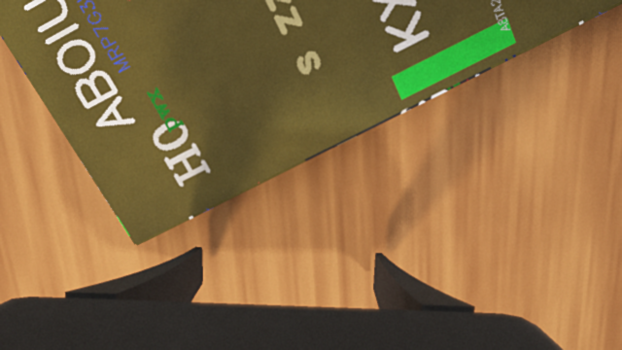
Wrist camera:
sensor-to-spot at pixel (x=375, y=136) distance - 0.134 m.
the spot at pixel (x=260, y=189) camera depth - 0.137 m.
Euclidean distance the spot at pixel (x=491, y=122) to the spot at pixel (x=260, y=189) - 0.098 m.
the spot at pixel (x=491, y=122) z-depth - 0.134 m.
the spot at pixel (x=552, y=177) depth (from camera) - 0.139 m.
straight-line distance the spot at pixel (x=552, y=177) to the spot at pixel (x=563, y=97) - 0.033 m.
